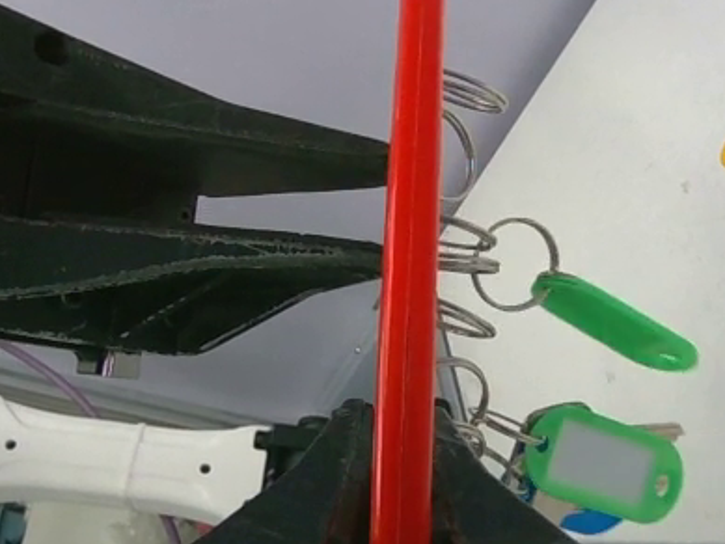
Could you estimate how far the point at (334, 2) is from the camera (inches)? about 25 inches
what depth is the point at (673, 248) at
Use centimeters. about 46 centimeters
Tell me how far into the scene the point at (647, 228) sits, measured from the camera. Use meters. about 0.49 meters
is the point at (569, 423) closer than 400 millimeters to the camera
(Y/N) Y
